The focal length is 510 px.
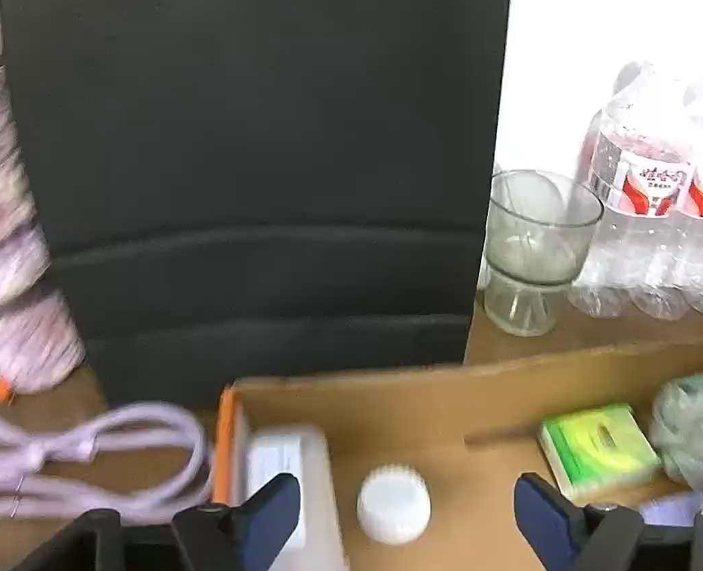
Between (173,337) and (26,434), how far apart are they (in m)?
0.151

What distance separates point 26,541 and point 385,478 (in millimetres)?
239

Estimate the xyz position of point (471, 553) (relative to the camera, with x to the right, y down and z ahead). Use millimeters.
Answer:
(63, 143, 240)

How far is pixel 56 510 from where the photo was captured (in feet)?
0.863

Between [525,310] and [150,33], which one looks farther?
[525,310]

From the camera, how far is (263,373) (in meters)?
0.320

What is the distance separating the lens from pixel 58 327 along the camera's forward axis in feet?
1.106

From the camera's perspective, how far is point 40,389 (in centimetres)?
34.5

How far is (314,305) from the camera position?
11.57 inches

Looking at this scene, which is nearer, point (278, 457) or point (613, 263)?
point (278, 457)

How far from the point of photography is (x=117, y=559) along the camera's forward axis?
0.233 ft

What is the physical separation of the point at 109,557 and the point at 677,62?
41.7 centimetres

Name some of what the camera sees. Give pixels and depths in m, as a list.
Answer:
- cardboard box [384,401]: 0.265 m

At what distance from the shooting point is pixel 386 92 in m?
0.222

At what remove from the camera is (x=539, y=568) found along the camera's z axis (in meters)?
0.229

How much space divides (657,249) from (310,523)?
0.332 meters

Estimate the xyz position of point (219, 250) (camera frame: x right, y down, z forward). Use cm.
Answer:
(-7.1, -2.0, 26.9)
